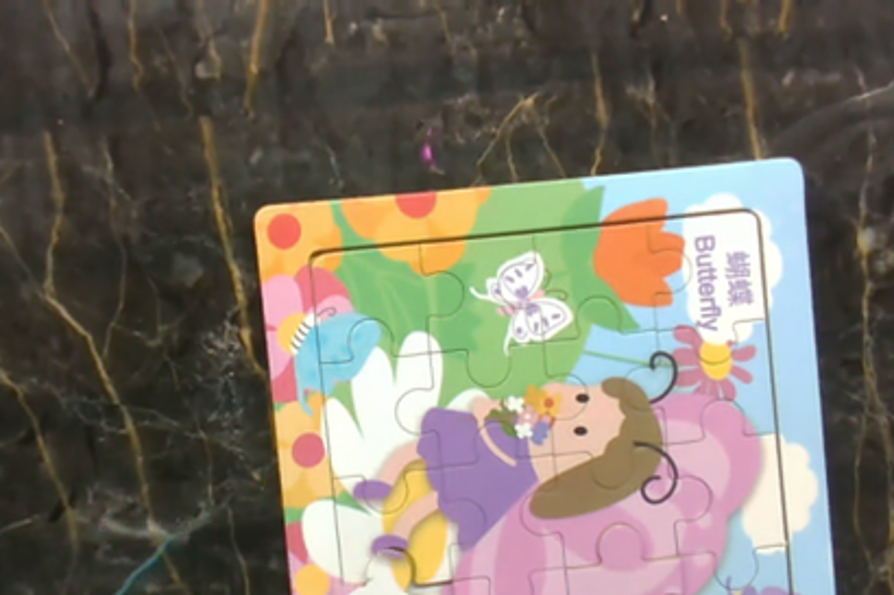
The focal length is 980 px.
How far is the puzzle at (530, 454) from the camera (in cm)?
26.6
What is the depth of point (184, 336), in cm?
26.2
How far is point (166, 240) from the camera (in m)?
0.26
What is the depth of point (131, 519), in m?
0.26
